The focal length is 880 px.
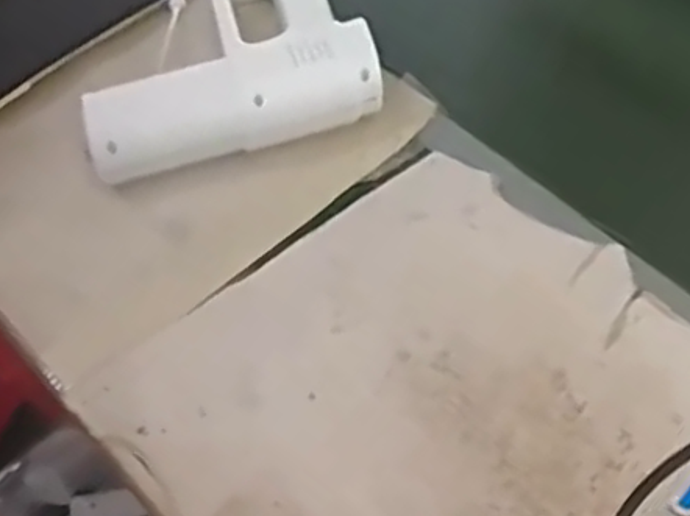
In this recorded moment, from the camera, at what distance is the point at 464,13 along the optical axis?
796 mm

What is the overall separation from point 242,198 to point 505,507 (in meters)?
0.28

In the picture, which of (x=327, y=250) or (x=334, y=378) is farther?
(x=327, y=250)

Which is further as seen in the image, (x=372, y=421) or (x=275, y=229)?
(x=275, y=229)

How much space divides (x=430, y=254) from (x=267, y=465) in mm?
185

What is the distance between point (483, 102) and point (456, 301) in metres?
0.31

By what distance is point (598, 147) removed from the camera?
0.85m

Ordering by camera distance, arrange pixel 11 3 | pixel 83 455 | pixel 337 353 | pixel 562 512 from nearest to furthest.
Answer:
pixel 562 512 < pixel 337 353 < pixel 11 3 < pixel 83 455

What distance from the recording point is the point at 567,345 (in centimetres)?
55.8

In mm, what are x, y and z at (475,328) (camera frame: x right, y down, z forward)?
(83, 45, 568)

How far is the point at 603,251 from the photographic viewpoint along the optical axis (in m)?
0.59

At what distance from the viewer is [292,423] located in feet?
1.73

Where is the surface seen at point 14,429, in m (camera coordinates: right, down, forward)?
(-0.463, 0.240, 1.188)

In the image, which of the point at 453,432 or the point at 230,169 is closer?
the point at 453,432

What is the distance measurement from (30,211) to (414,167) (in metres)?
0.28

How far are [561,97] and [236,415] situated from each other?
0.47 m

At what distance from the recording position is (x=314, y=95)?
620 mm

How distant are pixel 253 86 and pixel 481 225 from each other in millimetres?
183

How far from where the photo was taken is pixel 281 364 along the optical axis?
1.810 ft

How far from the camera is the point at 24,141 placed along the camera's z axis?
2.174 feet

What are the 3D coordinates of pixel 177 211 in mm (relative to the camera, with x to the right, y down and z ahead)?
(-120, -34, 626)

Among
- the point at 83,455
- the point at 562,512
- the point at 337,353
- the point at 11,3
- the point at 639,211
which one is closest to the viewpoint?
the point at 562,512

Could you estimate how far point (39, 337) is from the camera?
56.4 cm
